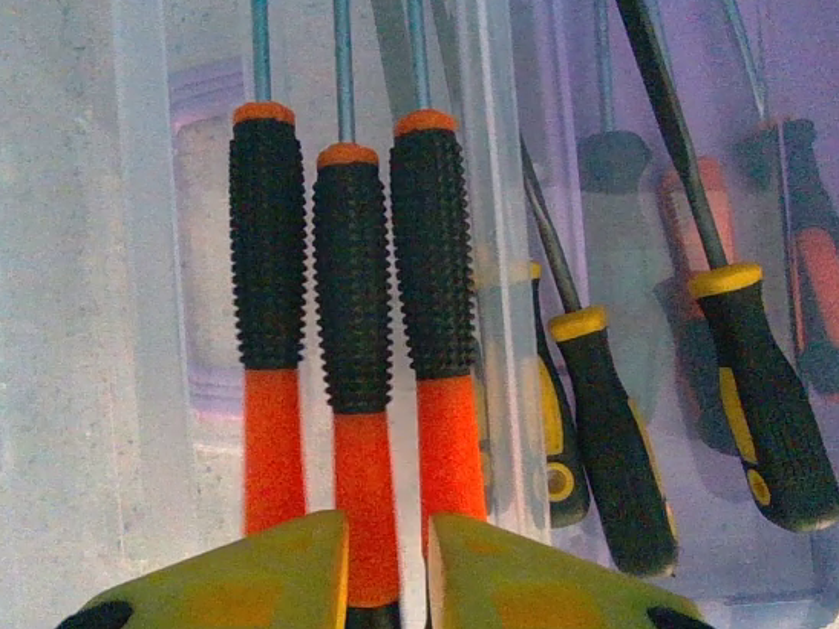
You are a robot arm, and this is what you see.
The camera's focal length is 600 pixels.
horizontal and vertical gripper correction for the black-and-orange-handled screwdriver near (351,241): 0.2 in to the left and 1.6 in up
the black-and-orange-handled screwdriver near (351,241) forward offset from fingertips along the gripper's axis: 0.9 in
